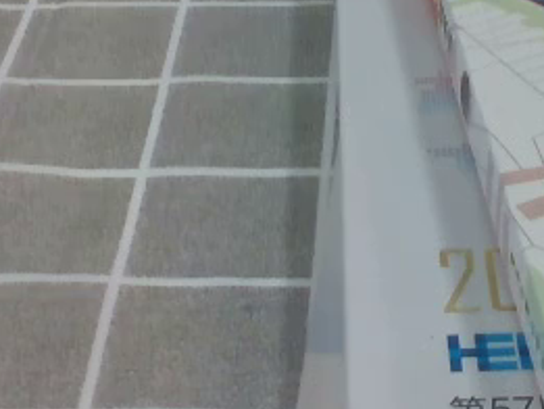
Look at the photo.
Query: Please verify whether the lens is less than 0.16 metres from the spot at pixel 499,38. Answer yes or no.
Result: no
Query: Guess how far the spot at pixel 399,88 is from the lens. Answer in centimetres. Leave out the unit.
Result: 33.3
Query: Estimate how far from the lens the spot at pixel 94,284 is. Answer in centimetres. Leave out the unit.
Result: 31.1
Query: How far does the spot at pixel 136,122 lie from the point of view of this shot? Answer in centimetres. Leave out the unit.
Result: 35.6
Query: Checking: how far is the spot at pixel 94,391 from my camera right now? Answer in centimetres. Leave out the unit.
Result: 28.8
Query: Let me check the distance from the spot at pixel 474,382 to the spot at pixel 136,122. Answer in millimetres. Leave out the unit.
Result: 138
